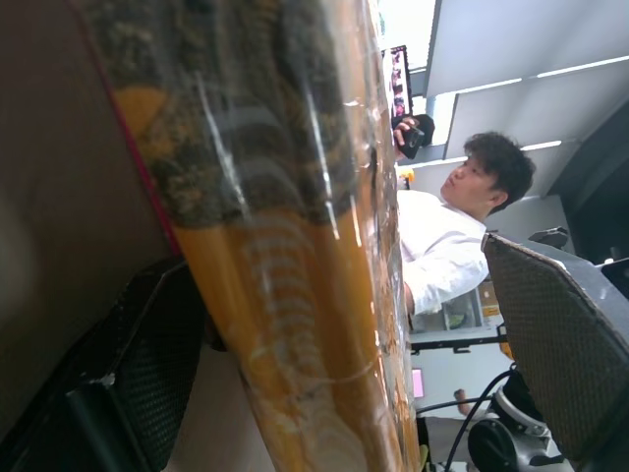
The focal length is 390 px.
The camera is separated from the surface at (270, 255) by 2 in.
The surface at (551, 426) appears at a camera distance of 3 in.
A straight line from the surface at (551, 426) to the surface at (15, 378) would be 4 in long.
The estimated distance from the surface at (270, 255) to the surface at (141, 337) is 1 in.
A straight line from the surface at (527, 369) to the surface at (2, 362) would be 4 in long.
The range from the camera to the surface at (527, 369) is 3 in.
